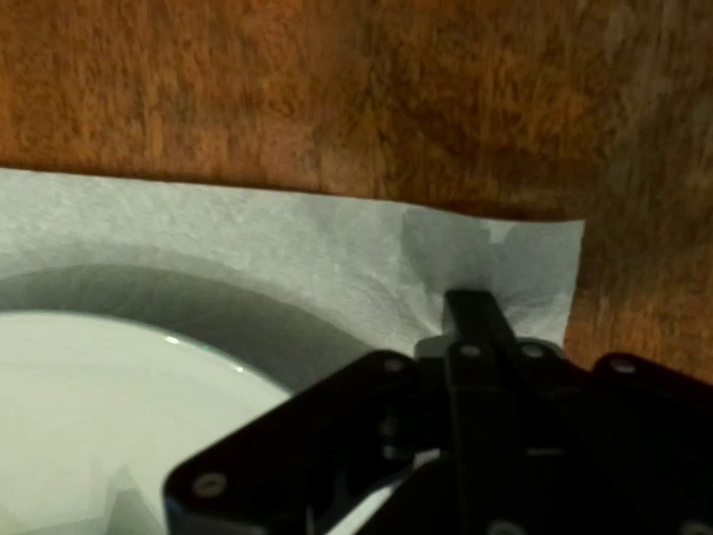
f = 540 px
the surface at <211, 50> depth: 15.4 cm
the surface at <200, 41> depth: 15.4 cm
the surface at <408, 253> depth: 16.6 cm
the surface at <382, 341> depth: 17.5 cm
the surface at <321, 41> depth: 15.2 cm
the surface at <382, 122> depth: 15.7 cm
